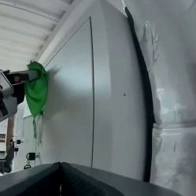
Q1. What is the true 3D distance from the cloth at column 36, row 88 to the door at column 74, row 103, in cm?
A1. 17.3 centimeters

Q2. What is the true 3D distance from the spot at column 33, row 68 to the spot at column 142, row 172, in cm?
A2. 34.1 centimeters

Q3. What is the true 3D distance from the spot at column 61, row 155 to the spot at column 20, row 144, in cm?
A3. 47.5 centimeters

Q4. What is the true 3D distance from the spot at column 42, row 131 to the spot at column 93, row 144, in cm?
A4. 20.1 centimeters

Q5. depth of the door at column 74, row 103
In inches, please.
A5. 7.8 inches

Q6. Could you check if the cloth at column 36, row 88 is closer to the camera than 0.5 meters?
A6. yes

